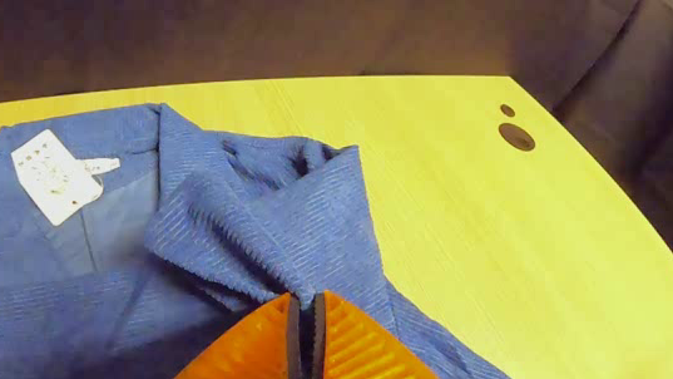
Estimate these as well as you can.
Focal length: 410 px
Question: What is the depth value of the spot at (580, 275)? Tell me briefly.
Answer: The camera is 14.3 inches from the spot at (580, 275).

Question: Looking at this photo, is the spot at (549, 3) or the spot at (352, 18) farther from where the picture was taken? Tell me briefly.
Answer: The spot at (549, 3) is deeper.

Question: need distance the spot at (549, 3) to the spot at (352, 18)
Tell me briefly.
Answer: 11.6 inches or so.

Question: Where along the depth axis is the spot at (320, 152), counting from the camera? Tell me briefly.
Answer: Roughly 12.9 inches.

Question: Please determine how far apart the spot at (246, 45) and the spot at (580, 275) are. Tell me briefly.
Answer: 17.0 inches or so.

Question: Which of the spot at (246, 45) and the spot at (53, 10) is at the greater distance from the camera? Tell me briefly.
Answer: I'd go with the spot at (246, 45).

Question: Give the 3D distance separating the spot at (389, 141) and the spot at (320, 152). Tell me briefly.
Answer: Just about 3.7 inches.

